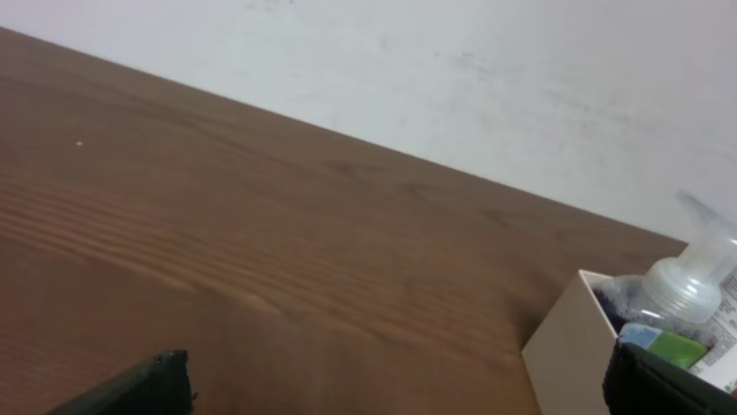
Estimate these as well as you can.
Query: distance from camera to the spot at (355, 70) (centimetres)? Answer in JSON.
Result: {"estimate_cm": 57.3}
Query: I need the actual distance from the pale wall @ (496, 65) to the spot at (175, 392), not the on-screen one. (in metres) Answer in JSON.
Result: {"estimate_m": 0.542}
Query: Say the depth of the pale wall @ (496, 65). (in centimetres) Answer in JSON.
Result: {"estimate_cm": 54.7}
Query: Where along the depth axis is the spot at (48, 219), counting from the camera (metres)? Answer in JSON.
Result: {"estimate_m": 0.333}
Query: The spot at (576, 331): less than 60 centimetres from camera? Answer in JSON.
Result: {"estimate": true}
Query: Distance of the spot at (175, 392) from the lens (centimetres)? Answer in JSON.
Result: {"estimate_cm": 9.4}
